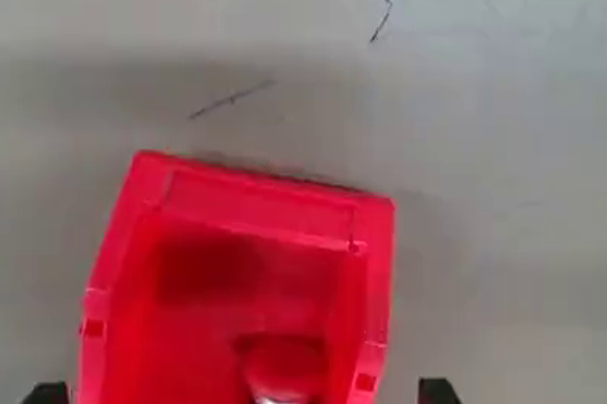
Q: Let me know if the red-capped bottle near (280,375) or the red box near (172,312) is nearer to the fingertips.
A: red-capped bottle
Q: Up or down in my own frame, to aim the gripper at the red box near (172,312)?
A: down
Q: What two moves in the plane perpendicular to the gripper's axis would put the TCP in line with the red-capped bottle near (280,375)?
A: right: 0.3 inches, then down: 1.9 inches
